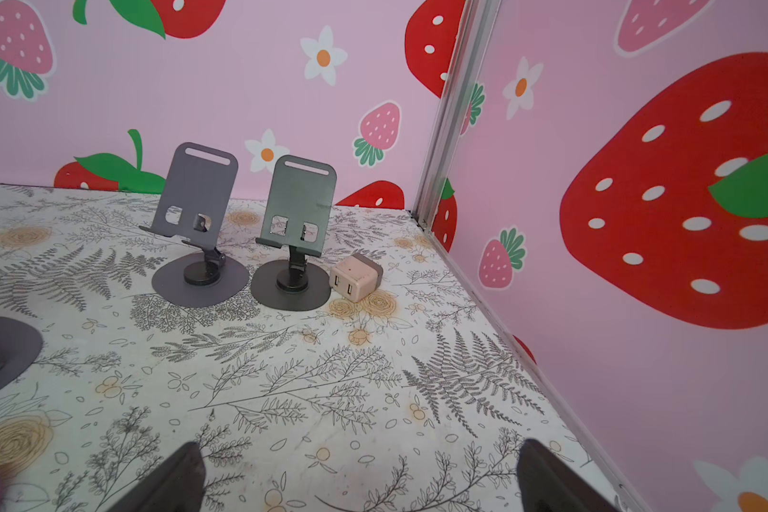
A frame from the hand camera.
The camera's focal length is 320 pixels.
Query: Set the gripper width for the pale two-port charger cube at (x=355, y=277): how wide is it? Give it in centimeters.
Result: 5.0 cm
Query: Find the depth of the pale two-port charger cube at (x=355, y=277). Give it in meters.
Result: 0.326 m
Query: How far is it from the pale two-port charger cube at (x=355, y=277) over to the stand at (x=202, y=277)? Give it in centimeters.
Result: 15.0 cm
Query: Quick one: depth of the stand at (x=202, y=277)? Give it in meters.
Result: 0.314 m
